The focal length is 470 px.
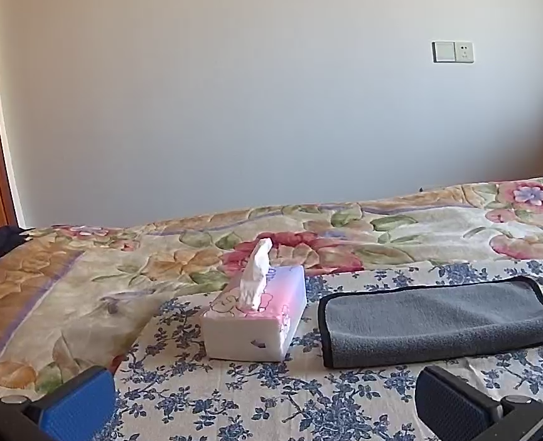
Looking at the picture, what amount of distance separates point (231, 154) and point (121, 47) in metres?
0.622

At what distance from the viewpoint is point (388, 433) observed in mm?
345

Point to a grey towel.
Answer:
(442, 322)

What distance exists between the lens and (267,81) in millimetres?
1724

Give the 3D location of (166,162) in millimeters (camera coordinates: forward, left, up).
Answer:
(1819, 416, 235)

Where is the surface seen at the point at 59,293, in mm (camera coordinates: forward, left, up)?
(725, 358, -119)

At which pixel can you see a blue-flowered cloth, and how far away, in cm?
(263, 418), 38.6 cm

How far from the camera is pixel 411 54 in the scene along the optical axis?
1.673 metres

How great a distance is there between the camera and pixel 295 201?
184.1 centimetres

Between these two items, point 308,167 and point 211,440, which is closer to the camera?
point 211,440

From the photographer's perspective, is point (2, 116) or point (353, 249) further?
point (2, 116)

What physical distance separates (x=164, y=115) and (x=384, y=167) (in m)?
0.878

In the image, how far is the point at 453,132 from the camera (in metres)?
1.742

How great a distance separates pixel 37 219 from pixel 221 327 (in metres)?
1.737

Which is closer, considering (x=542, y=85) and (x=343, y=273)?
(x=343, y=273)

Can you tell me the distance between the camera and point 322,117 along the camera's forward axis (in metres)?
1.753

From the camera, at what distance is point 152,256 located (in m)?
0.916

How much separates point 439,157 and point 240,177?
0.796m

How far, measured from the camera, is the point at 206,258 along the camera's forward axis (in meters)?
0.890
